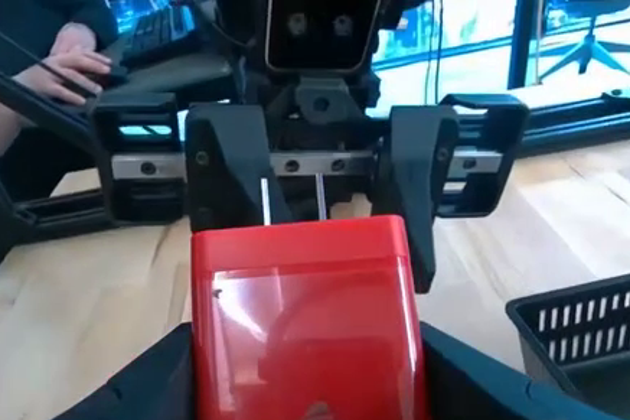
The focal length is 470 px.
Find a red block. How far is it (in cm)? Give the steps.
Position in the image: (302, 377)
Edges: (195, 373), (424, 361)
Apparent size = √((424 − 195)² + (373 − 361)²) = 229 px
Physical size ≈ 4.3 cm
Distance = focal length × physical size / apparent size = 470 × 4.3 / 229 = 8.8 cm
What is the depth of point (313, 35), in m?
0.186
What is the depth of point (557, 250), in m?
0.362
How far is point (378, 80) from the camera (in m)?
0.203
